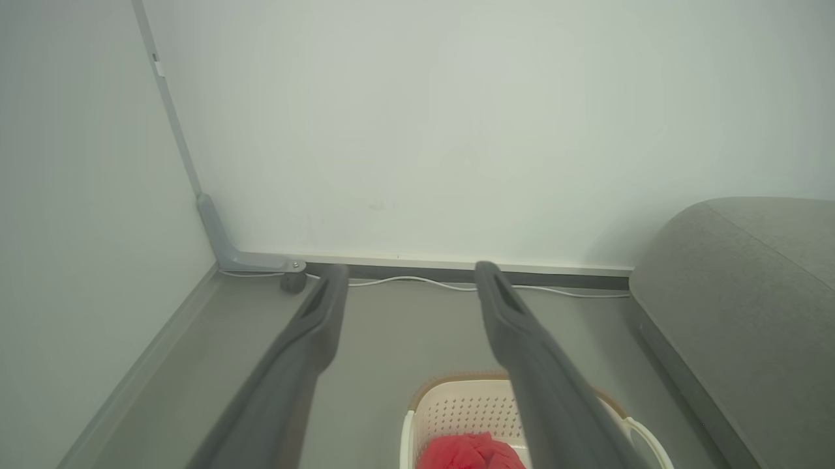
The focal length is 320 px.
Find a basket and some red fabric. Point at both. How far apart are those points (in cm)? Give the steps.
Basket: at (462, 404), depth ~ 47.5 cm
Red fabric: at (456, 451), depth ~ 45.4 cm
Offset across the image ~ 6.0 cm
Depth offset = 47.5 - 45.4 = 2.1 cm
Straight-line distance = sqrt(offset across the image**2 + depth offset**2) = sqrt(6.0**2 + 2.1**2) = 6.4 cm
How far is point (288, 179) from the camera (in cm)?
71.5
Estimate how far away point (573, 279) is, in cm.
86.7
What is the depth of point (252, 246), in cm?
82.7
